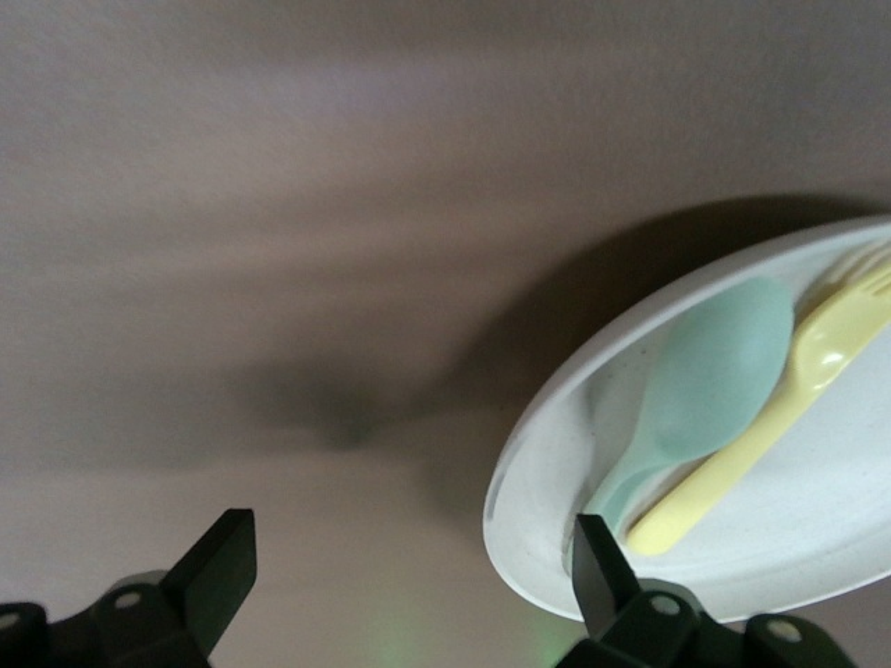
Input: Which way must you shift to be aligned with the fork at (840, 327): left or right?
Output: Right.
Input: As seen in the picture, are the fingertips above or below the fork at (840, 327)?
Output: Below.
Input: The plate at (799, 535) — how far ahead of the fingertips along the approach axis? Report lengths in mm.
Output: Around 65 millimetres.
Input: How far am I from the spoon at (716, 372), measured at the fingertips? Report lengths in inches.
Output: Around 4 inches.
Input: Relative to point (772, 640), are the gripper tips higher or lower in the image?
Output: Higher.
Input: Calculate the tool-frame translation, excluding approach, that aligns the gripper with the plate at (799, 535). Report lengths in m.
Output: 0.16 metres right; 0.03 metres down.
